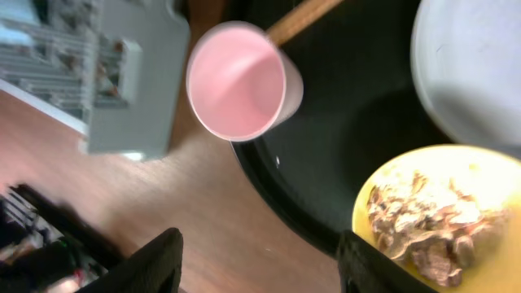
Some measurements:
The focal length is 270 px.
Looking at a transparency of this image from its reverse side, is the yellow bowl at (492,277) to the left or right?
=> left
Pushing it toward the image centre, which direction does the white plate at (466,52) go: right or left?
=> left
If the arm reached for the image centre instead of the white plate at (466,52), which way would it be off from the white plate at (466,52), right or left?
=> left
